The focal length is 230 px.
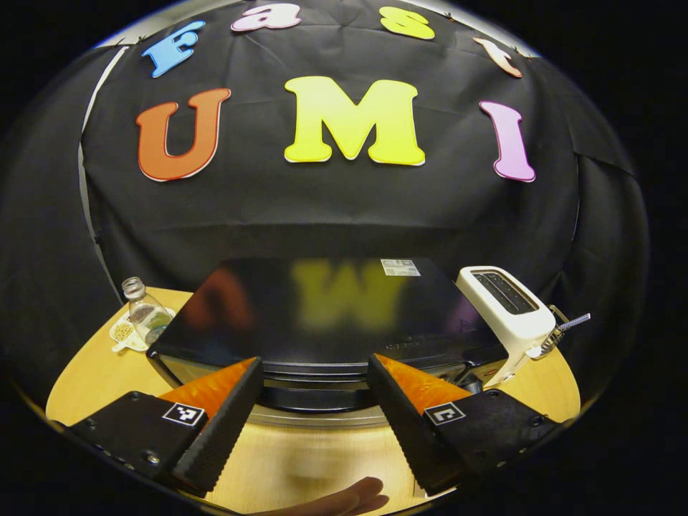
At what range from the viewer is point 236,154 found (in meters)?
0.422

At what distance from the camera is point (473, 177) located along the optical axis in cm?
47.5

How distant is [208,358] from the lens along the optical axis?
13.0 cm

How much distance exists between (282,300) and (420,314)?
0.423 ft

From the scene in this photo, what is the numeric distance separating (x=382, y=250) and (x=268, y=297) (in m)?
0.367

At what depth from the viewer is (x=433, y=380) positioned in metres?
0.102

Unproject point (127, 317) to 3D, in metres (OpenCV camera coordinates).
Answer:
(-0.467, 0.147, 0.316)

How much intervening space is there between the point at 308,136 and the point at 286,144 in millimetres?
52

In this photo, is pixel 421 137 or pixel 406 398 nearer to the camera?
pixel 406 398

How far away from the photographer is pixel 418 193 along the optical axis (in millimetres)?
491

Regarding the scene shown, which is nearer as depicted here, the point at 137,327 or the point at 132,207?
the point at 137,327

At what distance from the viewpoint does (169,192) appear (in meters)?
0.422

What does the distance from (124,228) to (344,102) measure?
70.7 centimetres

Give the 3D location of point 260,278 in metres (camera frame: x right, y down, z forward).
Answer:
(-0.093, 0.027, 0.247)

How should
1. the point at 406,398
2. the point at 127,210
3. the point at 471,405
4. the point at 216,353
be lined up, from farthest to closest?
the point at 127,210 → the point at 216,353 → the point at 406,398 → the point at 471,405

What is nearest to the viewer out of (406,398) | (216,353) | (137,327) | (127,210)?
(406,398)

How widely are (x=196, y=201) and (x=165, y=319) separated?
35.7cm

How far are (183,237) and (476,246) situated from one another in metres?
0.764

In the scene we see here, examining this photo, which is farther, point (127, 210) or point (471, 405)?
point (127, 210)

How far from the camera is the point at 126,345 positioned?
0.836 ft

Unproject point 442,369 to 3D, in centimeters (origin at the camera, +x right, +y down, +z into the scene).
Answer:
(7.5, 8.9, 13.9)

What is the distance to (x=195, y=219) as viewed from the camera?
0.462m

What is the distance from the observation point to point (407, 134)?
44.1 cm
